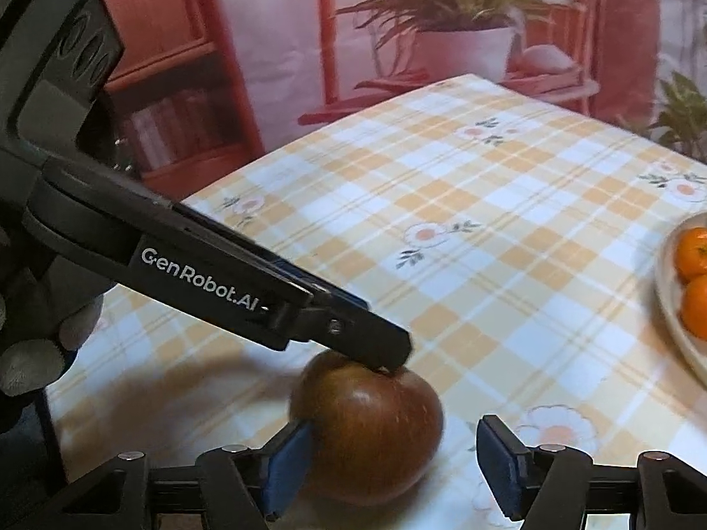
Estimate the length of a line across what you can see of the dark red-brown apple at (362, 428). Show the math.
Real span ≈ 4.1 cm
Opposite edges: (346, 502), (376, 372)
Apparent span = √((376 - 346)² + (502 - 372)²) = 133 px
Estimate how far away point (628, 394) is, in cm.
22.0
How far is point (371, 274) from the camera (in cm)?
31.2
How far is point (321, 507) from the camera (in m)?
0.202
